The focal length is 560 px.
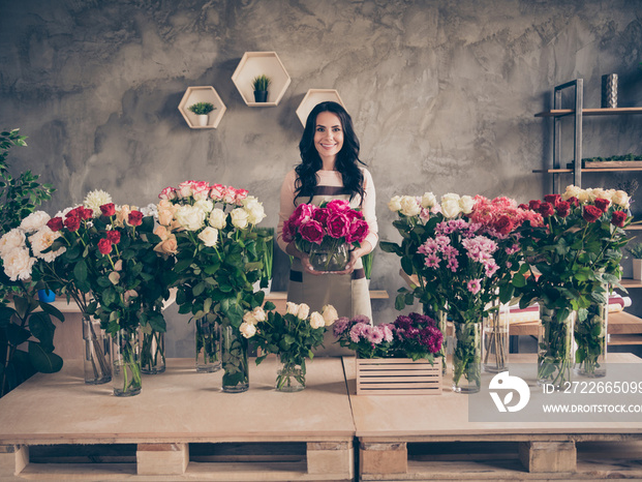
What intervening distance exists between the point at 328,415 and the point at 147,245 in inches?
25.4

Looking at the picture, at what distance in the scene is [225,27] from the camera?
4.12 m

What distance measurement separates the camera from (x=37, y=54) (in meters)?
4.13

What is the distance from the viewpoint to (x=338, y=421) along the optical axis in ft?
4.42

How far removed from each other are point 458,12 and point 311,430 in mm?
3672

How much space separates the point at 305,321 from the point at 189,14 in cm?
336

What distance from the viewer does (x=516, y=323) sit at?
265 centimetres

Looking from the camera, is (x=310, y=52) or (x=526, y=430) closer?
(x=526, y=430)

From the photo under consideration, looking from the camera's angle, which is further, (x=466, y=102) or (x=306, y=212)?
(x=466, y=102)

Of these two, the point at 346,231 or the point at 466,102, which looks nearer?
the point at 346,231

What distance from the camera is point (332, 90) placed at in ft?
13.3

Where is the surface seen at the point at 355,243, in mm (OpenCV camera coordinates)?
(103, 8, 1692)

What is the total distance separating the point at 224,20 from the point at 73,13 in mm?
1129

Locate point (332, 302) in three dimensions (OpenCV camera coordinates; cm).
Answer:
(5, 27, 244)

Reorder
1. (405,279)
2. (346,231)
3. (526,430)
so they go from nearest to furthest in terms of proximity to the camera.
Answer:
(526,430) < (346,231) < (405,279)

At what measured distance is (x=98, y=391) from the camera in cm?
158

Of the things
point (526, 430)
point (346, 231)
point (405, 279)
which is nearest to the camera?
point (526, 430)

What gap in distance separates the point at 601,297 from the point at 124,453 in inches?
52.8

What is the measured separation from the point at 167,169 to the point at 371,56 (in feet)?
5.75

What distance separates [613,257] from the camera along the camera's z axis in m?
1.53

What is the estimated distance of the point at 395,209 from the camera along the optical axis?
1.64m

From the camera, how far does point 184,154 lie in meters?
4.23

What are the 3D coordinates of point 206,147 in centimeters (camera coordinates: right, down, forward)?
(-88, -71, 423)
